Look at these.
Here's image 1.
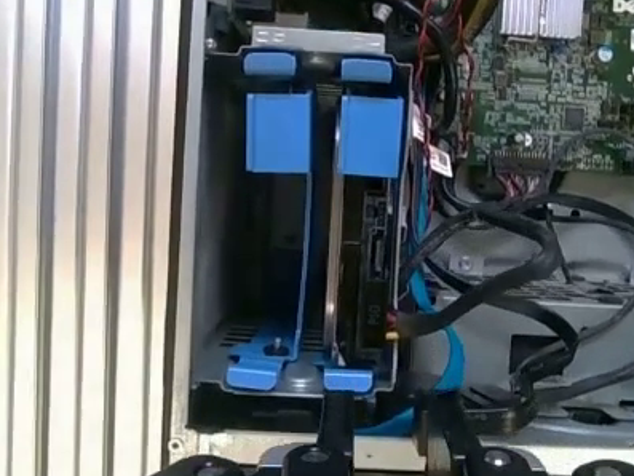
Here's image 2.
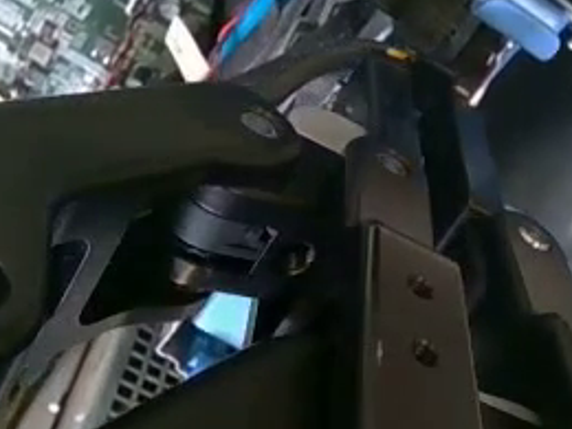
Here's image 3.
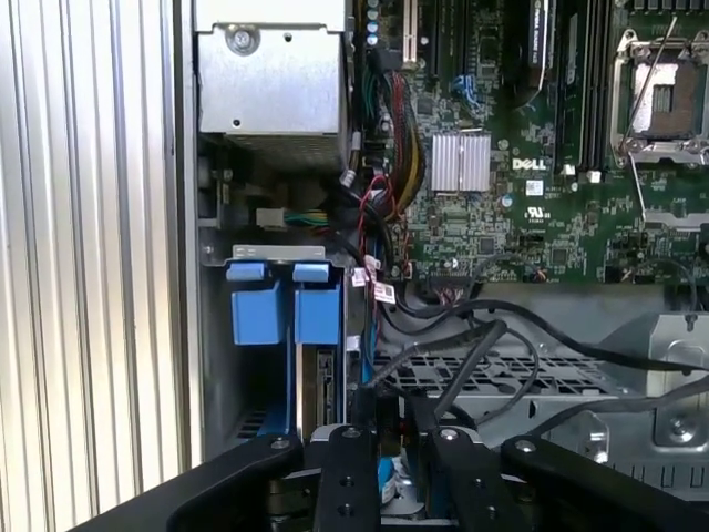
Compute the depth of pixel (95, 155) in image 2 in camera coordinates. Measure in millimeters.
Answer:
94 mm
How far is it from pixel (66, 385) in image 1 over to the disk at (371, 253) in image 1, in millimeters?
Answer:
237 mm
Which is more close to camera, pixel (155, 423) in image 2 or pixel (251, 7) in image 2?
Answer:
Pixel (155, 423) in image 2
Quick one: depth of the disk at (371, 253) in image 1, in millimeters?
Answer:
216 mm
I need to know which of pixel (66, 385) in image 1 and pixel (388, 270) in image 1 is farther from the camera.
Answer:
Pixel (66, 385) in image 1
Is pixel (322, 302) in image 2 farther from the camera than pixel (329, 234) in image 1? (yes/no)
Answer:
No
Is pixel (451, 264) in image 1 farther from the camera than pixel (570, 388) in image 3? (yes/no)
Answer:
Yes
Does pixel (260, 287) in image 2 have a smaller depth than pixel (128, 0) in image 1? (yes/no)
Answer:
Yes
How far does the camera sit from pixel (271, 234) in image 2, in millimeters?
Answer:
112 mm
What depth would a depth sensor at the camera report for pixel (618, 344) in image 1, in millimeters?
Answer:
270 mm
